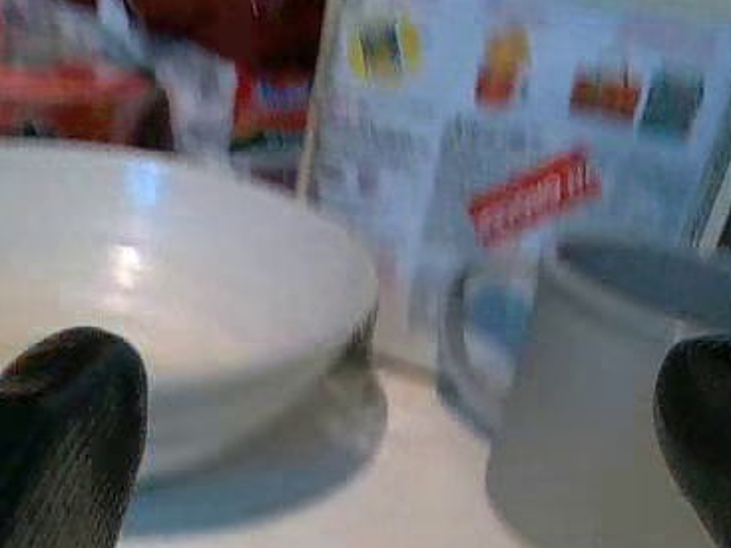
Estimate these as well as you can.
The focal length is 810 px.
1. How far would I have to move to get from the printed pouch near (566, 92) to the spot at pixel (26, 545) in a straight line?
I'd say 22.4 cm.
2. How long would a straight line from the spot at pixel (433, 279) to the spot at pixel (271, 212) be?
Approximately 6.2 cm.
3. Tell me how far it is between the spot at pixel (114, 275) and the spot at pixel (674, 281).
approx 18.6 cm
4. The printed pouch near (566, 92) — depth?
25.4 cm or so.
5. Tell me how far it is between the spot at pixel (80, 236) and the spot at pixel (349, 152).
I get 9.8 cm.
